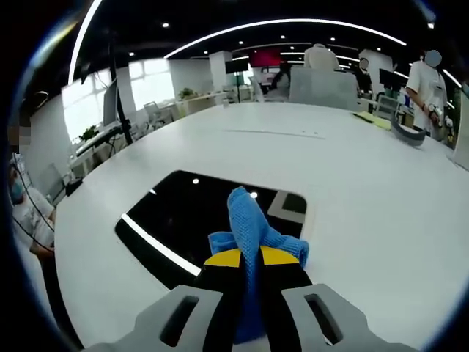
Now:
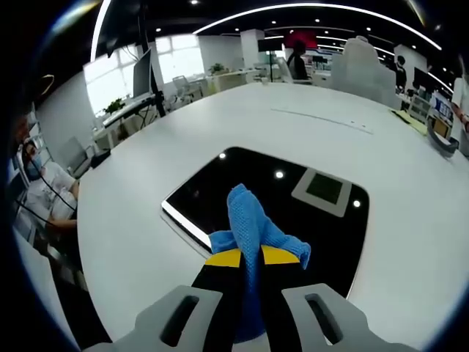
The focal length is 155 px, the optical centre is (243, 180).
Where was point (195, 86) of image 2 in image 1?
[166, 112]
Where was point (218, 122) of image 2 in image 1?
[173, 148]
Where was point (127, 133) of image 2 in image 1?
[100, 161]
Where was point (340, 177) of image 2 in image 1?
[279, 188]
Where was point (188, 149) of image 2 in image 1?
[143, 176]
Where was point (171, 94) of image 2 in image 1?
[143, 121]
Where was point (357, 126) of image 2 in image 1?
[310, 134]
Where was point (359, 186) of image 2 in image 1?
[299, 194]
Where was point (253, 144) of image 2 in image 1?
[198, 166]
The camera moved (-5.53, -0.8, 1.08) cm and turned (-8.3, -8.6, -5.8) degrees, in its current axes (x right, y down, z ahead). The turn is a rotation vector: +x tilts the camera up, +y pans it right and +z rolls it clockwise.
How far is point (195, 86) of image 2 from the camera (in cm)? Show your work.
In image 1: (166, 112)
Lens distortion: too large to triangulate
Depth: about 355.4 cm
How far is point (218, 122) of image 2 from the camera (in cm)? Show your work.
In image 1: (173, 148)
Lens distortion: too large to triangulate
Depth: about 38.5 cm
